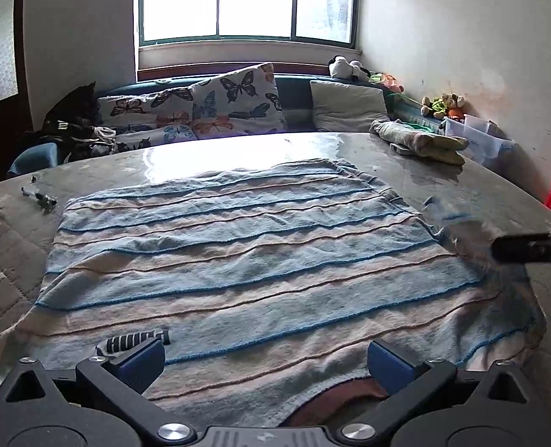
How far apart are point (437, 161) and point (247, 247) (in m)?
0.500

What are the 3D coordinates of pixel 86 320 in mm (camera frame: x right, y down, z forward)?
(-140, 68, 191)

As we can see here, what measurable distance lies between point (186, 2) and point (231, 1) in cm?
40.9

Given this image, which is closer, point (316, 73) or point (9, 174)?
point (9, 174)

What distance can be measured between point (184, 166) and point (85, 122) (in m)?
1.537

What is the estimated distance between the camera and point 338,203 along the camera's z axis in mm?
372

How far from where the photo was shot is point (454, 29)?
5.433ft

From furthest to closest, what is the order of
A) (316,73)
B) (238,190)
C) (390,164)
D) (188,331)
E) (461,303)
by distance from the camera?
(316,73) > (390,164) > (238,190) > (461,303) > (188,331)

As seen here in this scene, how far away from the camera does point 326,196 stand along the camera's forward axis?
38.6 centimetres

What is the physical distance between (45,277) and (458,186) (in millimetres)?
596

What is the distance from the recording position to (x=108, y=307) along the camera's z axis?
0.675ft

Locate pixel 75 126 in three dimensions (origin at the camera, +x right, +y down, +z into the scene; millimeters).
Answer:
(-1024, -539, 1328)

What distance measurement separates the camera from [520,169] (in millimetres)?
1438

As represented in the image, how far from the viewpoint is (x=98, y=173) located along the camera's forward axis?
45.9 cm

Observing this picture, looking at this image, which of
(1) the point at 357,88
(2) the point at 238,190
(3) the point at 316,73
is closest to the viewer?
(2) the point at 238,190

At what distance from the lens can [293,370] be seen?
169mm

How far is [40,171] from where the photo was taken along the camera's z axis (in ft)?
1.603

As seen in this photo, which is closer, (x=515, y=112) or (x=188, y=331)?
(x=188, y=331)

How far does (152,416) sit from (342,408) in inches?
4.80

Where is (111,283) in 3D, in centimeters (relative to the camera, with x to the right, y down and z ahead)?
(-13.4, 4.7, 22.8)

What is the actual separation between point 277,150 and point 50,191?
0.397 metres

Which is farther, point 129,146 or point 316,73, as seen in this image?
point 316,73

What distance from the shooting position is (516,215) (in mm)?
408
